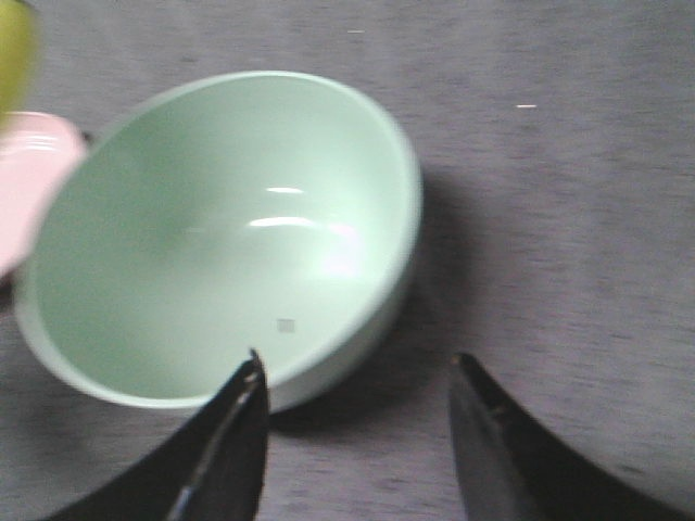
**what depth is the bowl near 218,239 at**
34.2 cm

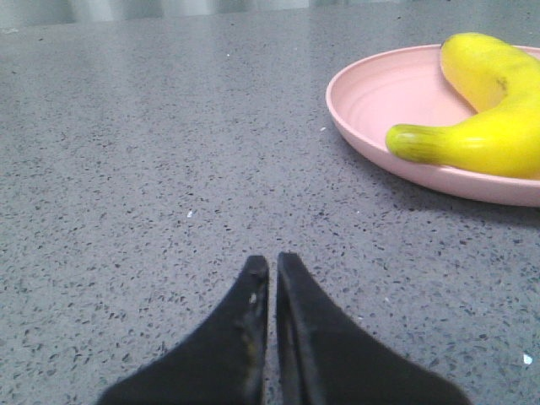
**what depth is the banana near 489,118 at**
19.4 cm

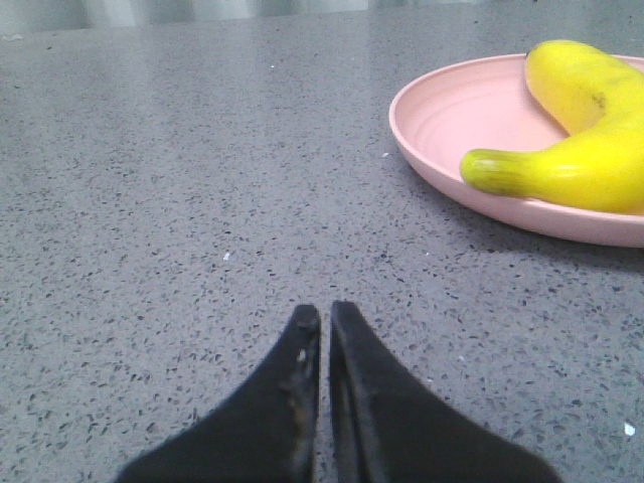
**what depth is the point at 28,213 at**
25.8 cm

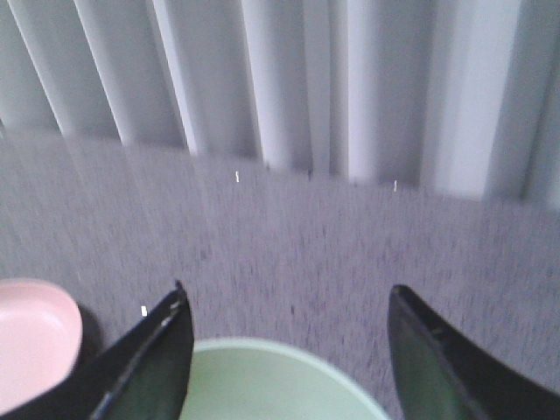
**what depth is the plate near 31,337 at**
38.2 cm

